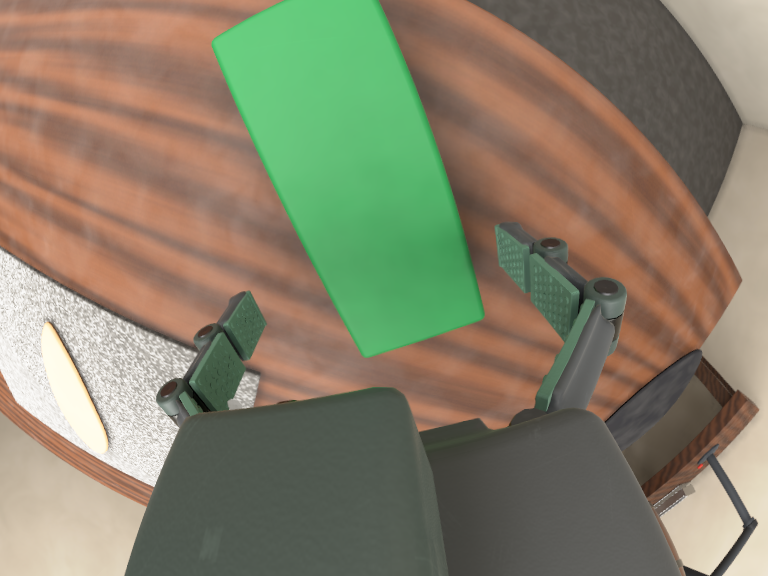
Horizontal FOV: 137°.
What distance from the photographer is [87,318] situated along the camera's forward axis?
0.22 m

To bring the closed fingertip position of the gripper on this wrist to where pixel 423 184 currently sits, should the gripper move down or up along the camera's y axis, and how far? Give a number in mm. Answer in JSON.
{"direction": "up", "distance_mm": 43}

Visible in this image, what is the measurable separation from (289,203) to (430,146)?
7.2 centimetres

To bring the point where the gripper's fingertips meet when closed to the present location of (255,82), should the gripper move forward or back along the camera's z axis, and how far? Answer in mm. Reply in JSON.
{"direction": "back", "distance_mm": 55}

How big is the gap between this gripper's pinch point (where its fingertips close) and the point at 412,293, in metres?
0.02

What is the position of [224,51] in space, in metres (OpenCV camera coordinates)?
(-0.074, -0.109, 0.107)

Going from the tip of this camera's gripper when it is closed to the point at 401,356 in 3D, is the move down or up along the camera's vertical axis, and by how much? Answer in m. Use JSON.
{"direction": "down", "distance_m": 0.062}

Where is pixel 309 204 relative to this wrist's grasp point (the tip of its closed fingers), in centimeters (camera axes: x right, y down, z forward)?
(-3.0, -3.4, -2.5)

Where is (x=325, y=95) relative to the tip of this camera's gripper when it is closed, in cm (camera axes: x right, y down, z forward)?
(-2.0, -7.9, -4.9)

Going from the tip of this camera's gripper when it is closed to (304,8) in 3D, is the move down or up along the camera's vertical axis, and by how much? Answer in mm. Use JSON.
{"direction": "up", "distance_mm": 118}

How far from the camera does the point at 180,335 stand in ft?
0.80

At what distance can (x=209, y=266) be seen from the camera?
21.3cm

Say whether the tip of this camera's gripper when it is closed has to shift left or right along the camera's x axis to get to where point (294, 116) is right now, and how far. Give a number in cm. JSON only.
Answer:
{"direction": "left", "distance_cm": 3.4}

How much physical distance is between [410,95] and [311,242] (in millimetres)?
85

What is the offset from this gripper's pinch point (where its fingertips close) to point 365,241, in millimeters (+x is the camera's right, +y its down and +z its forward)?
(-3, -17, -14)

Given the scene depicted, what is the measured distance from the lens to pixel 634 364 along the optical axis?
0.29 metres

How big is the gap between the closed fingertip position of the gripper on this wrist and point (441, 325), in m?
0.05

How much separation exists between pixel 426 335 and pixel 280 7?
0.626 ft

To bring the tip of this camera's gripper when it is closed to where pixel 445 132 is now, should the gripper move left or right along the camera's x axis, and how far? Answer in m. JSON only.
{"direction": "right", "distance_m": 0.043}

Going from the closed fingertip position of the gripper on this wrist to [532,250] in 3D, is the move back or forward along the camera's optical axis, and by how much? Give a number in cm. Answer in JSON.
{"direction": "back", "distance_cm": 4.0}
